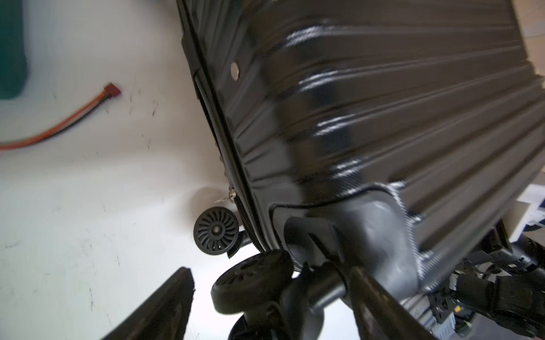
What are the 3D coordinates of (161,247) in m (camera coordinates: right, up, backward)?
(-0.136, -0.091, -0.235)

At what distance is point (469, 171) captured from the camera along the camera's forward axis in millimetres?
125

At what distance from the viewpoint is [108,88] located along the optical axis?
0.227m

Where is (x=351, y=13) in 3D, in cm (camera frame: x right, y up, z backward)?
(3.9, 7.2, -9.4)

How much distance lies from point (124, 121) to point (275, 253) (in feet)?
0.791

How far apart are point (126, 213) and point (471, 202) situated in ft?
1.053

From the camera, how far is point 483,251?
27.8 centimetres

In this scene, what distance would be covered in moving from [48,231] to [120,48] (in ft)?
0.701

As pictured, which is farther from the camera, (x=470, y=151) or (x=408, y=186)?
(x=470, y=151)

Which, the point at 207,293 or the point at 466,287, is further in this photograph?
the point at 466,287

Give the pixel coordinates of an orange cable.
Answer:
(68,120)

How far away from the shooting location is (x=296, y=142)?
0.315 ft

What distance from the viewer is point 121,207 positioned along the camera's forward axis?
22.4cm

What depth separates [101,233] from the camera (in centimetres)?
21.4

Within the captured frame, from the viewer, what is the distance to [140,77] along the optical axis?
0.810 feet

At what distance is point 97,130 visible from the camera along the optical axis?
0.732ft

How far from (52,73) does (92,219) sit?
0.160m

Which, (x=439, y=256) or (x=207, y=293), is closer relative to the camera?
(x=439, y=256)

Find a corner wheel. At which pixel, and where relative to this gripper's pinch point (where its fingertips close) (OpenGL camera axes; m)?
[253,279], offset (-0.009, -0.004, -0.004)
